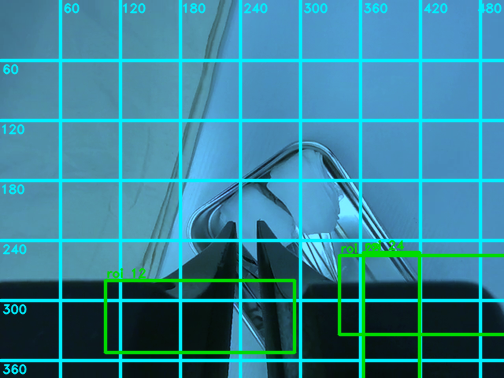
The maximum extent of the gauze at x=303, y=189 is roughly 76 mm.
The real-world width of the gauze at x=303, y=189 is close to 50 mm.
